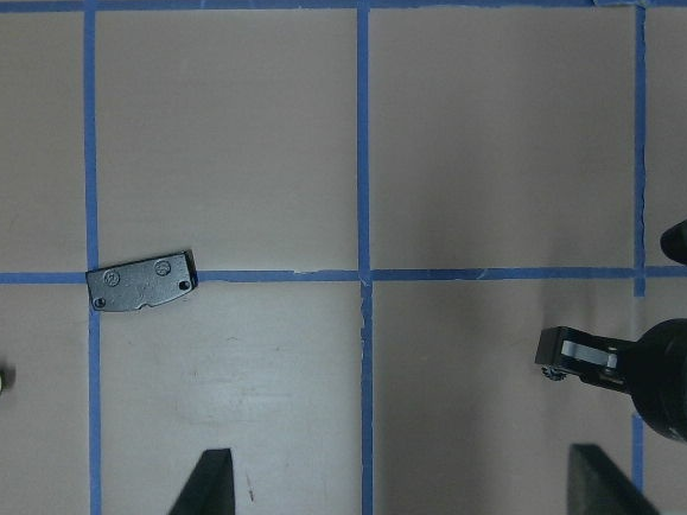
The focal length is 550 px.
Taking depth into account, the point at [638, 58] and the point at [261, 380] are 43.6 cm apart.
The estimated depth of the point at [100, 75] from the camera is 48.7 cm.
The segment joining the point at [633, 113] and the point at [417, 113] has a length of 19.0 cm.
The camera is separated from the point at [633, 113] by 47.9 cm.
